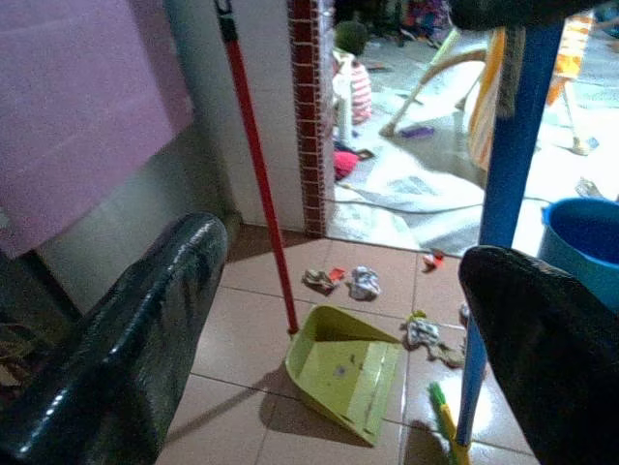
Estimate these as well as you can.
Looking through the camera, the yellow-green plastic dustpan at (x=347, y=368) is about 98.4 centimeters away.
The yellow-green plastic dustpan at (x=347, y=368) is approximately 26.5 centimeters in width.
